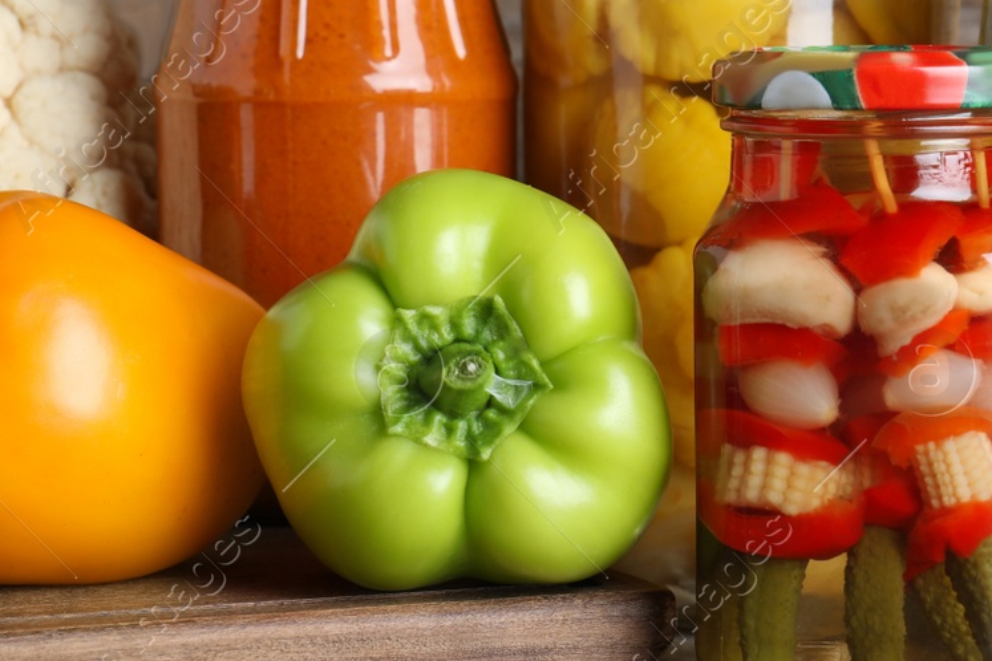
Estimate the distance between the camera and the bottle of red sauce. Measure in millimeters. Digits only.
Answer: 623
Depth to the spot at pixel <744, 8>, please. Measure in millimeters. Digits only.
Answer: 594
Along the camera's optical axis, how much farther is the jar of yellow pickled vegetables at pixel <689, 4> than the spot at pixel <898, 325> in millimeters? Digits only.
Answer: 78
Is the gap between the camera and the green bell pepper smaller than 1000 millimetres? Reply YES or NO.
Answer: YES
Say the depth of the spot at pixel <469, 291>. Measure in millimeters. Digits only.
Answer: 559
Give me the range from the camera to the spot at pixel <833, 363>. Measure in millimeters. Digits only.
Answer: 520
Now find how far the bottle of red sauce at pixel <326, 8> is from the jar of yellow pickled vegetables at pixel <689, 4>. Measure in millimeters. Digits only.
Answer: 84
